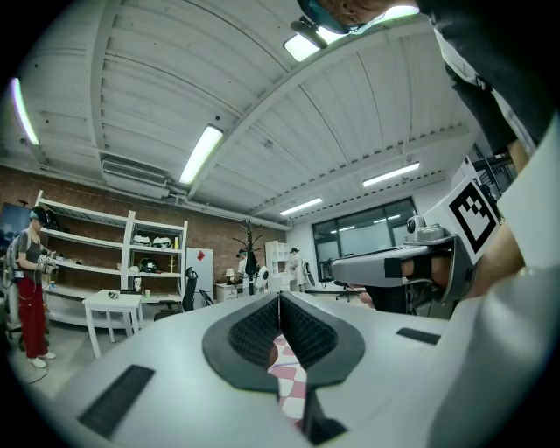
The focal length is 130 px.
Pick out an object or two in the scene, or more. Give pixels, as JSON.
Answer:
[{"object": "person", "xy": [31, 289]}]

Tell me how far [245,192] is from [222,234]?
132.5 cm

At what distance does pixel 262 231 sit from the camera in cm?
461.5

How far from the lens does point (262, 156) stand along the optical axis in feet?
7.048

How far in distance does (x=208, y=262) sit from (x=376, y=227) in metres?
4.858

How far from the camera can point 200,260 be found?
2313mm

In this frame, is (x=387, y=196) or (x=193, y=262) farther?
(x=387, y=196)

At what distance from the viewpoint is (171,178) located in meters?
1.950

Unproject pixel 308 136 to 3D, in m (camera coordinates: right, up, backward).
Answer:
(0.436, 1.391, -1.789)

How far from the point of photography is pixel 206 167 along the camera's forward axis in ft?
6.259

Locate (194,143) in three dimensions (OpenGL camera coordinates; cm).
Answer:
(-132.0, 127.8, -162.7)

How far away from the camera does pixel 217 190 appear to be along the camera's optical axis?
2987 millimetres

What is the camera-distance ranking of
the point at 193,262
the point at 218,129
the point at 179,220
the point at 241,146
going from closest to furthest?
the point at 218,129, the point at 241,146, the point at 193,262, the point at 179,220

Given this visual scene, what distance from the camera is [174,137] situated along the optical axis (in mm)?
1434

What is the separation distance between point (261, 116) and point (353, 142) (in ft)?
5.118

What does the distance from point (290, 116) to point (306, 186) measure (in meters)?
1.706

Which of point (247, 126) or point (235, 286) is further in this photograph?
point (235, 286)

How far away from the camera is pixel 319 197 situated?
3096mm
